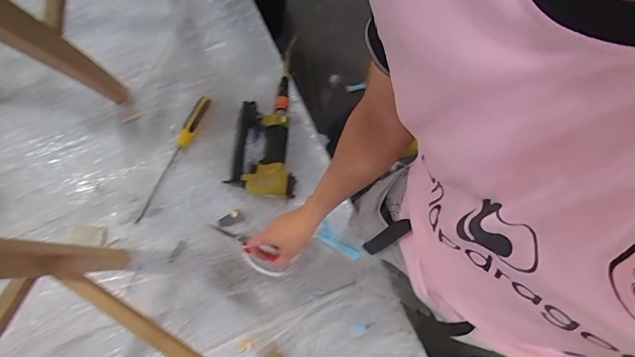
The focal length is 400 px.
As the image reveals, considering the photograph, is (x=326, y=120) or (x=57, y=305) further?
(x=326, y=120)

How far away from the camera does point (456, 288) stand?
0.44m

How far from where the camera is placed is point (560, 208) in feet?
0.67

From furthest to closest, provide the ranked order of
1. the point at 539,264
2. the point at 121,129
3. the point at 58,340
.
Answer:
the point at 121,129 → the point at 58,340 → the point at 539,264

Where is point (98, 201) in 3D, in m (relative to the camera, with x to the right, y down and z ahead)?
(-0.440, 0.046, 0.800)

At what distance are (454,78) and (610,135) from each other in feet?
0.29

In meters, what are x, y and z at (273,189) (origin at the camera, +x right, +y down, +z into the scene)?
(-0.088, 0.022, 0.796)

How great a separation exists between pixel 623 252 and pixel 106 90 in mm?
834

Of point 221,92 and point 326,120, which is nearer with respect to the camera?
point 221,92

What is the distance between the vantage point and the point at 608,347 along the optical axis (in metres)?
0.28

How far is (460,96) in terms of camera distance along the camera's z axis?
234 millimetres

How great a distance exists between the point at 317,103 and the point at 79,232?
0.98 metres

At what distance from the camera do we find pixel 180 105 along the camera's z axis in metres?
0.84

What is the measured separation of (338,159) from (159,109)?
18.77 inches

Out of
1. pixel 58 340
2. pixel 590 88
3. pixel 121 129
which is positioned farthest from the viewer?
pixel 121 129

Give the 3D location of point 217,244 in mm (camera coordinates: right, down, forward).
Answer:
(-198, 129, 784)

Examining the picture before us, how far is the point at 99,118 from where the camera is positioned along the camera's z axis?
84.7 cm

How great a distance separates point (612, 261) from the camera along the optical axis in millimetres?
189

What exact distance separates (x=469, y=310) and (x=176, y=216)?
0.57 meters

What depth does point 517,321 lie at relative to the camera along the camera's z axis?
0.36 meters

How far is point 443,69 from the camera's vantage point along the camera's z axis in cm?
24.0

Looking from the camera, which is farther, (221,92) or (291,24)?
(291,24)

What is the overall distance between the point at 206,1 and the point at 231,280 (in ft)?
2.05
